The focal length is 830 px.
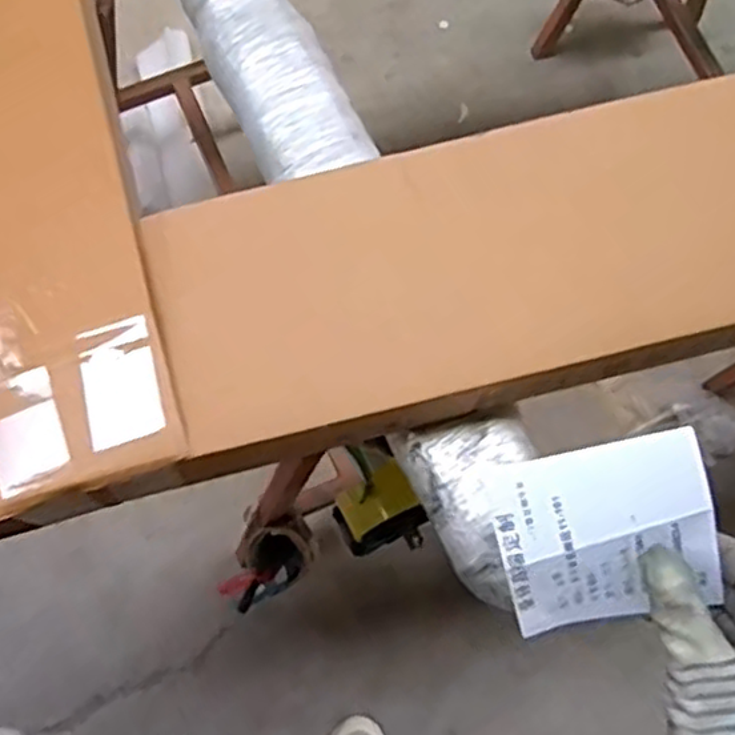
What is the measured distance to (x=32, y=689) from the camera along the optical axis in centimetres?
127.7

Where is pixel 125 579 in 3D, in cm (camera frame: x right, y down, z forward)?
(-38.6, 33.8, 131.8)

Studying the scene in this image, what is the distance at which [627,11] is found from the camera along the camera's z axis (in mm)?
1763

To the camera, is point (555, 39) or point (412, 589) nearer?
point (412, 589)

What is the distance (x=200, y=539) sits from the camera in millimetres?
1332

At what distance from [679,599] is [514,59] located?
160.2cm

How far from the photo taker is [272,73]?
68.8 centimetres

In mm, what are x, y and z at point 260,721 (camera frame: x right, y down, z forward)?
(-165, 538, 1286)

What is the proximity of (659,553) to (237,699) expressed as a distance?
3.442ft

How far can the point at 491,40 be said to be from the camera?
178.5 cm

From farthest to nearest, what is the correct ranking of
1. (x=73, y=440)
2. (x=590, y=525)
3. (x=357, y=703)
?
(x=357, y=703) > (x=73, y=440) > (x=590, y=525)

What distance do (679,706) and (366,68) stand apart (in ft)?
5.306

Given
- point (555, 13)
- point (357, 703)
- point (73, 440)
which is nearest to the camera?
point (73, 440)

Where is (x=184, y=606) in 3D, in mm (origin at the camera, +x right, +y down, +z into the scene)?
(-293, 380, 1326)

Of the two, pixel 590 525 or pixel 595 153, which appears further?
pixel 595 153

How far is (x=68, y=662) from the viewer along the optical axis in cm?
129.3

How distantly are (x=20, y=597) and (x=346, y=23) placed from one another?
1342mm

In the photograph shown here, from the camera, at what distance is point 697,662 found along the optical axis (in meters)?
0.386

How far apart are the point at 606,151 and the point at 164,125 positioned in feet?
3.808

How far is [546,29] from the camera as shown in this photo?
1.745 metres

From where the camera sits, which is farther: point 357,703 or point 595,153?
point 357,703

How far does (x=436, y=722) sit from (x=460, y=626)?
144 mm

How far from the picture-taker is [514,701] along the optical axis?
4.310 feet
